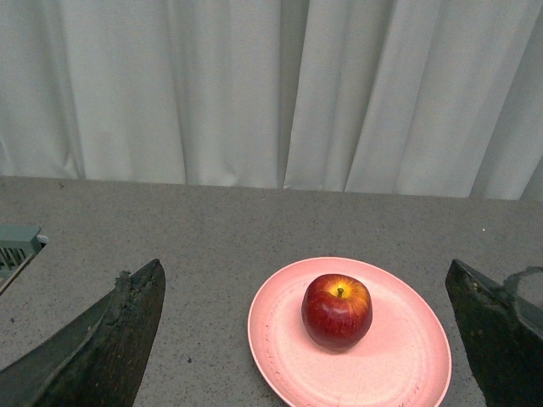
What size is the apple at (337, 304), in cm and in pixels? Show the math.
Actual size ~ 7.8 cm
Edges: (337, 274), (337, 347)
Size in pixels = 347 - 274 = 73 px
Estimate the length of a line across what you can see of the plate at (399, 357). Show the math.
Actual size ~ 22.6 cm
Edges: (248, 331), (444, 331)
Size in pixels = 444 - 248 = 196 px
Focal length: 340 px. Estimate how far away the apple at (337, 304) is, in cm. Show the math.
Depth = focal length * actual size / size in pixels = 340 * 7.8 / 73 = 36.3 cm
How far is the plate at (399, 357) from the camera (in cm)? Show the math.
Depth = focal length * actual size / size in pixels = 340 * 22.6 / 196 = 39.2 cm
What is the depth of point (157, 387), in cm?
34.8
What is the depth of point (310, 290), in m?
0.380
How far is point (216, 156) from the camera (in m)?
0.678
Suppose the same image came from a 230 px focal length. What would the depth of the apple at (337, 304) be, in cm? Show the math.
Depth = focal length * actual size / size in pixels = 230 * 7.8 / 73 = 24.6 cm
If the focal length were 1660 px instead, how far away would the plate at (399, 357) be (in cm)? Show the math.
Depth = focal length * actual size / size in pixels = 1660 * 22.6 / 196 = 191.4 cm
